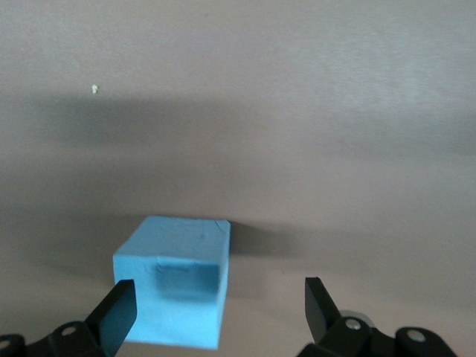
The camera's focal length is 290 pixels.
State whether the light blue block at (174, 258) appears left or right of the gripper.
That's left.
